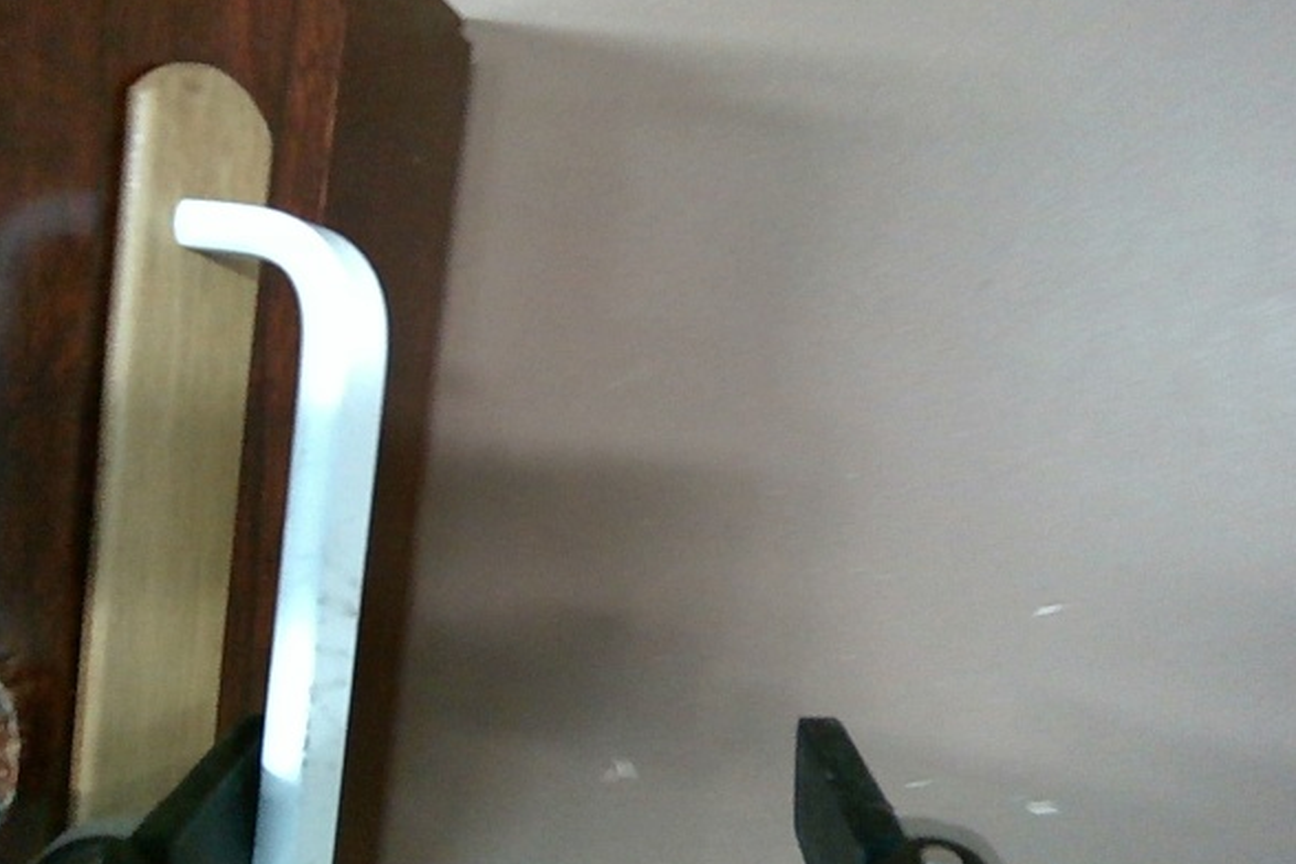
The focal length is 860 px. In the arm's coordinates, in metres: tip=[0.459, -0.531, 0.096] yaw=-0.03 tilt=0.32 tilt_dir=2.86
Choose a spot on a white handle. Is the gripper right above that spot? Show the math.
White handle: pixel (333, 276)
Spot straight below the gripper: (668, 635)
Offset right in the picture ≈ -0.015 m
Offset up in the picture ≈ 0.088 m
Picture right, in the arm's axes = (cos(yaw), sin(yaw)) = (cos(-0.03), sin(-0.03)) = (1.000, -0.030)
Picture up, in the arm's axes = (-sin(yaw), cos(yaw)) = (0.030, 1.000)
Move = offset right × picture right + offset up × picture up = -0.015 × (1.000, -0.030) + 0.088 × (0.030, 1.000) = (-0.012, 0.088) m
Target = tip + move = (0.459, -0.531) + (-0.012, 0.088) = (0.447, -0.443) m
Distance to move = √((-0.012)² + 0.088²) = 0.089 m
Lined up (within 0.02 m)? 0.089 ≥ 0.02, so no
